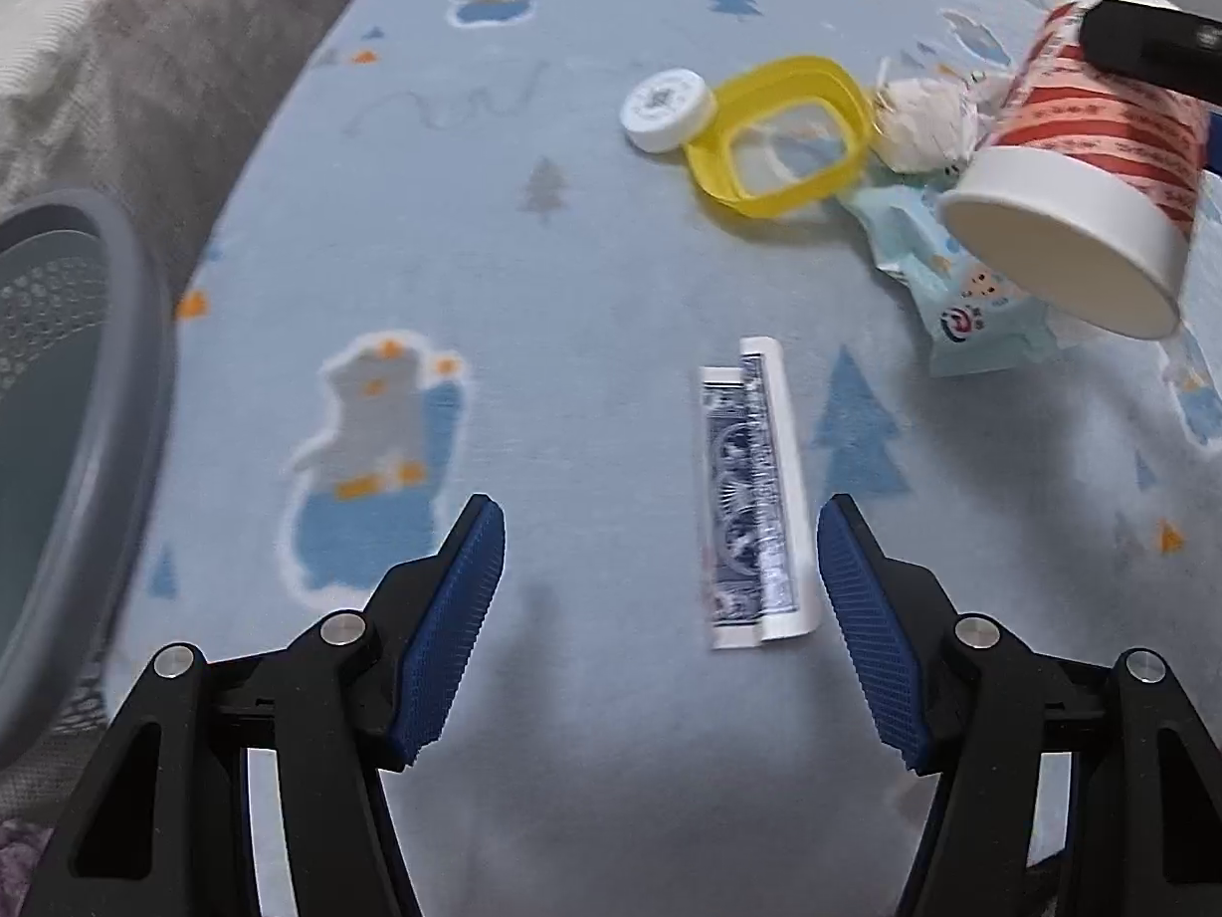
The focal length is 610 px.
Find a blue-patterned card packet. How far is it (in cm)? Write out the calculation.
Location: (754, 502)
Endpoints: (702, 496), (804, 488)
Apparent size = sqrt((804 - 702)**2 + (496 - 488)**2) = 102 px
Real size ~ 3.0 cm
Depth = focal length * real size / apparent size = 610 * 3.0 / 102 = 17.9 cm
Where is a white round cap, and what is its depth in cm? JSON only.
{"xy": [668, 111], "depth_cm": 23.0}
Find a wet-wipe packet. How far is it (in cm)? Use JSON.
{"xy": [966, 298], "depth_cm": 18.5}
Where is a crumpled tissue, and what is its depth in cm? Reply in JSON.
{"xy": [926, 123], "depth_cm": 18.9}
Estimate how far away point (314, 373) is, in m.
0.18
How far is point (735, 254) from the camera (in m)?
0.22
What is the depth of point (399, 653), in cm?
7.2
